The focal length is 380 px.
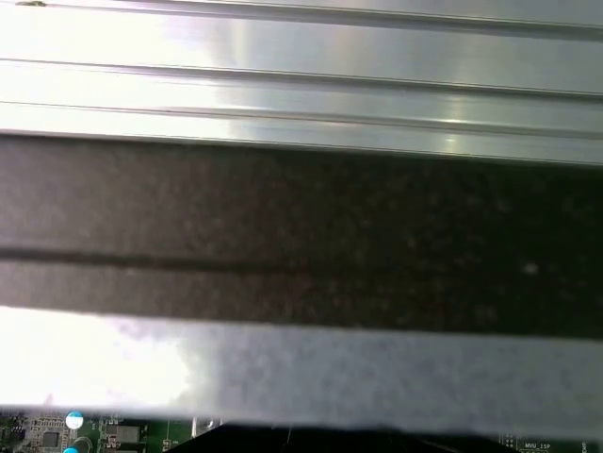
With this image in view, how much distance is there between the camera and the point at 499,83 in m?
0.202

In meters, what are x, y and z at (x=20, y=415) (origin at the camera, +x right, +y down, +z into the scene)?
(-0.127, 0.083, 0.167)

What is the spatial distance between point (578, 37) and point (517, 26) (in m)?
0.034

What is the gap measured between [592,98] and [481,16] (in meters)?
0.076

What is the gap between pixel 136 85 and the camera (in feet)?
0.673

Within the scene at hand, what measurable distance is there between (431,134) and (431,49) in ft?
0.154

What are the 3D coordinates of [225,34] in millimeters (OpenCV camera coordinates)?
(-41, -109, 205)

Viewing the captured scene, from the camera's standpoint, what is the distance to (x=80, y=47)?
8.10 inches

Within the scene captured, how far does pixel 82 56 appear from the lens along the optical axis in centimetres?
20.6

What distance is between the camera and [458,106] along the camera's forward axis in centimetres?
20.4

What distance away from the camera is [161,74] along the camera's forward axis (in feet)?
0.675

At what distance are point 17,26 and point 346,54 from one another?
18.4cm

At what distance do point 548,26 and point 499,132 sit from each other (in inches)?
2.50

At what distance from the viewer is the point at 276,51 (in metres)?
0.205

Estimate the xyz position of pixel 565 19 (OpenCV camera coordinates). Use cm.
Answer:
(14.5, -11.6, 20.2)

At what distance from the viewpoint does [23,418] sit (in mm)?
167

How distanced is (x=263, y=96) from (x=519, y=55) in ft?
0.467

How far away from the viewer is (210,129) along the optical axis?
0.672 feet
